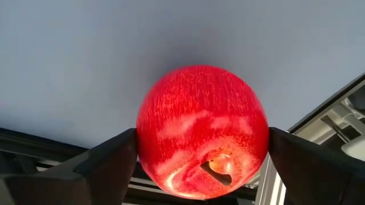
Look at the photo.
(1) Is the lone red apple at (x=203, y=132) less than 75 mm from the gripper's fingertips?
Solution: yes
